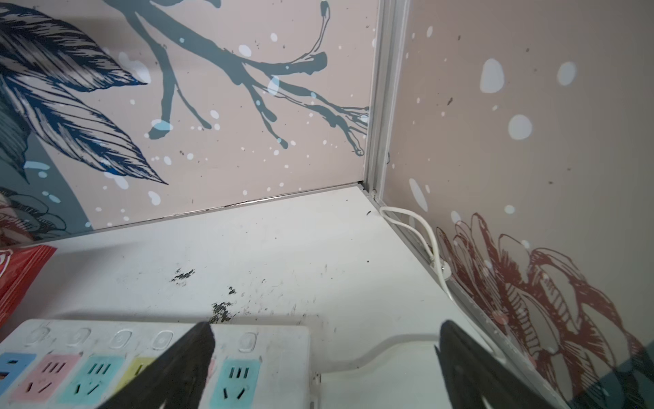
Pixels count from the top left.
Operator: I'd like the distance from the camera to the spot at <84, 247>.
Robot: 36.5 centimetres.
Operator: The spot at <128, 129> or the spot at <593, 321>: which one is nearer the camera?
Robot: The spot at <593, 321>.
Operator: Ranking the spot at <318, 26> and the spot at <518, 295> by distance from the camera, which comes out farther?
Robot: The spot at <318, 26>.
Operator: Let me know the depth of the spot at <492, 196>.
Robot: 27.6 centimetres.
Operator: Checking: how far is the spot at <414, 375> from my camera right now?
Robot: 22.8 centimetres.
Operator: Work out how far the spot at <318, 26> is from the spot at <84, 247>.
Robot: 50.8 centimetres.
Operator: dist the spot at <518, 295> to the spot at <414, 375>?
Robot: 15.6 centimetres.
